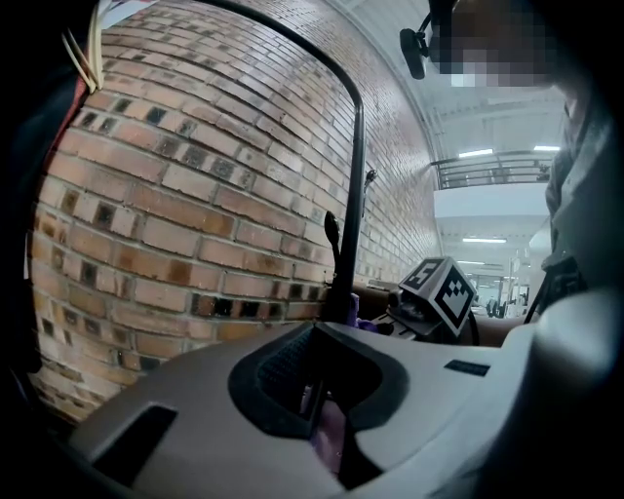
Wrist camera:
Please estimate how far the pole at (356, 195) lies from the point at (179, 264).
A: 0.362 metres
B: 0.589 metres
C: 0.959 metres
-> A
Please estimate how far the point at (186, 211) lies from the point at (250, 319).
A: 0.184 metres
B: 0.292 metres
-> B
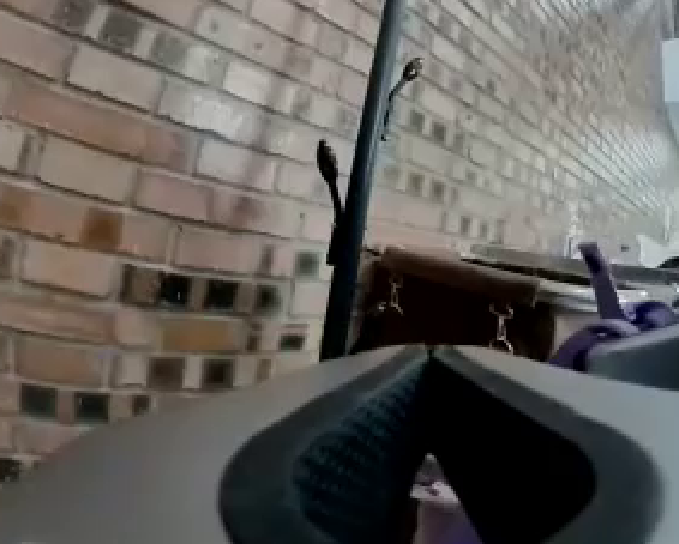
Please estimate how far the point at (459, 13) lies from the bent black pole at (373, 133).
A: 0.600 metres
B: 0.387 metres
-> A
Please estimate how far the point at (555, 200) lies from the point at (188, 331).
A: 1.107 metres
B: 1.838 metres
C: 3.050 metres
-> A
